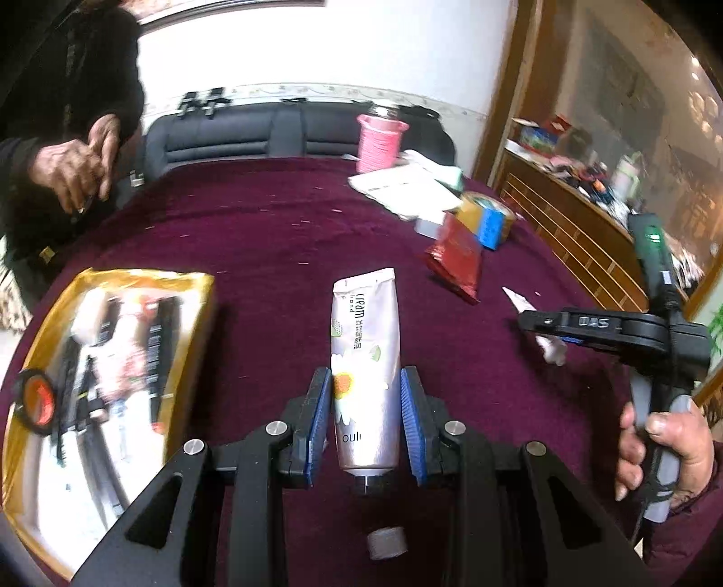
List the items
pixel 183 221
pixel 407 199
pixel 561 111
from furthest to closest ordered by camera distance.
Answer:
pixel 561 111 > pixel 407 199 > pixel 183 221

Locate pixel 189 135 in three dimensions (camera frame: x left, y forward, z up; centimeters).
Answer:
(91.2, 104.2, 89.9)

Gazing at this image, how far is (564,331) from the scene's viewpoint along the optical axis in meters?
0.152

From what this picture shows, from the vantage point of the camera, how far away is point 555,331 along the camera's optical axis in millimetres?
173

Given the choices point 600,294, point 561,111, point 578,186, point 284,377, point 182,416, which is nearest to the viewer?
point 182,416

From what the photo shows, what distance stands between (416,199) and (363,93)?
1321 mm

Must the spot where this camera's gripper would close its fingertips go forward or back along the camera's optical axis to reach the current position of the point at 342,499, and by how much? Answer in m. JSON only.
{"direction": "forward", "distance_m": 0.021}

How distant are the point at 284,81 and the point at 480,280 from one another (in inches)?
62.84

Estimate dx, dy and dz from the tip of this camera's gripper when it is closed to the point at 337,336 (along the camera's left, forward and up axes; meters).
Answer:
(0.011, 0.001, 0.020)

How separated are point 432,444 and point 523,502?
0.033 metres

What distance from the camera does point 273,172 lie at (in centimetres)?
54.6

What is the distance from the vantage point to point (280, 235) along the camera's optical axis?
36.1 centimetres

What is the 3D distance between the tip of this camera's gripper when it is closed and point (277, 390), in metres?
0.105

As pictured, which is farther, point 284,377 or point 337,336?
point 284,377

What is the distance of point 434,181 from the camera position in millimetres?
559

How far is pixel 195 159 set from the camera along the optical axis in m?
1.118

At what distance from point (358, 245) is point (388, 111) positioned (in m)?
0.339

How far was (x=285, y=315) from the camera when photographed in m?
0.261

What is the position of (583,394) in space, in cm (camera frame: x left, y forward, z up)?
(-25.6, 23.2, -10.3)

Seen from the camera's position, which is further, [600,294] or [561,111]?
[561,111]

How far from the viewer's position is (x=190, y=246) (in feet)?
1.050

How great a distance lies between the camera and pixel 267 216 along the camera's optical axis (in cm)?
39.6

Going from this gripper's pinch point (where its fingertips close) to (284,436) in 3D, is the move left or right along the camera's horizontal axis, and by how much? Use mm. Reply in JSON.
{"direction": "left", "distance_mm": 23}

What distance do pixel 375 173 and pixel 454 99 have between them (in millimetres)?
1441

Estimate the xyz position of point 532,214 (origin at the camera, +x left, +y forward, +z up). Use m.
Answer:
(-0.759, 1.022, 0.408)

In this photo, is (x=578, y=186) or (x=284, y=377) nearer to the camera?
(x=284, y=377)

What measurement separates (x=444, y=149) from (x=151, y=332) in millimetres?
1628
